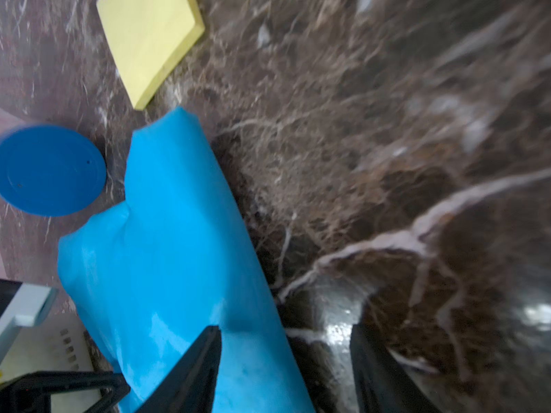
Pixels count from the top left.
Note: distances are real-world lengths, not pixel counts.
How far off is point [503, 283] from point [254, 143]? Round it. about 11 cm
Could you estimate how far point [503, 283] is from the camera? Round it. about 7 cm
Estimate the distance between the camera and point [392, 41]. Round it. about 8 cm
